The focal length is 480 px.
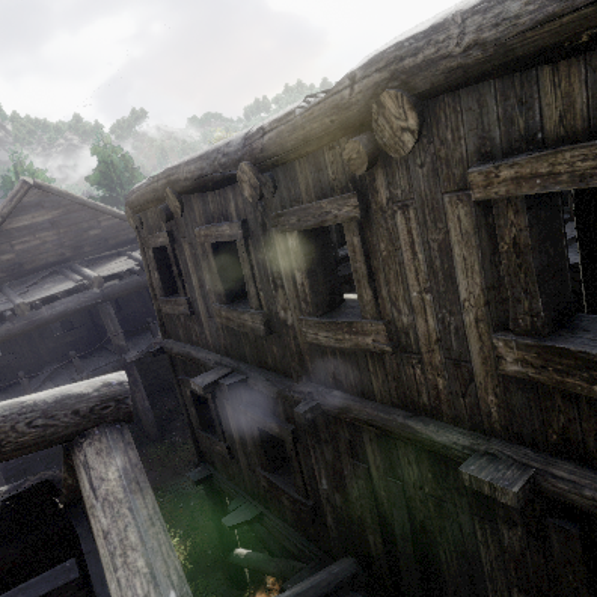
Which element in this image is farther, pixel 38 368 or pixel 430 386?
pixel 38 368

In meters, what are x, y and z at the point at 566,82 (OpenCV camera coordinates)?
(1.37, -1.11, 2.64)

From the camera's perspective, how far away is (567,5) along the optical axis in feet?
8.07

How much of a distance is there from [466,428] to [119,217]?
54.1 ft

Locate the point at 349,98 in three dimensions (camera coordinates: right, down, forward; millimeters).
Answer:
(365, -1492, 3731)

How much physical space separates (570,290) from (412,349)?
4.18 ft

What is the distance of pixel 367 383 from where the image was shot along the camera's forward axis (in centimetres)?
477

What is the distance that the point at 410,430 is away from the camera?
426 cm

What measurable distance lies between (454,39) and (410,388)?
266 centimetres

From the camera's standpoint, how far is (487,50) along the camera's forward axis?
281 centimetres

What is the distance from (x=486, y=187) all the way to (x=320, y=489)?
4430 mm

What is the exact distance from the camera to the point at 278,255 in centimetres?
537

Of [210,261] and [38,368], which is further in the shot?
[38,368]

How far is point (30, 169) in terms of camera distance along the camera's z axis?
38968 millimetres

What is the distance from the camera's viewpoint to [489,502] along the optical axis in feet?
12.9

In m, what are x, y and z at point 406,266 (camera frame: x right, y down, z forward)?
(0.84, -0.25, 3.89)

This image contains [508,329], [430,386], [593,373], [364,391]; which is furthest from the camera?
[364,391]

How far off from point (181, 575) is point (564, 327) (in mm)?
2954

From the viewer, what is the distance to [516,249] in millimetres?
3060

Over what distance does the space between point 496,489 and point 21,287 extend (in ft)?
52.0

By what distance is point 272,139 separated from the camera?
15.4 ft

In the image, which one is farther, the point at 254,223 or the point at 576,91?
the point at 254,223

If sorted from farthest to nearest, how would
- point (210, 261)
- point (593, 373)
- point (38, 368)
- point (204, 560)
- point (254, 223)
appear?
point (38, 368), point (204, 560), point (210, 261), point (254, 223), point (593, 373)
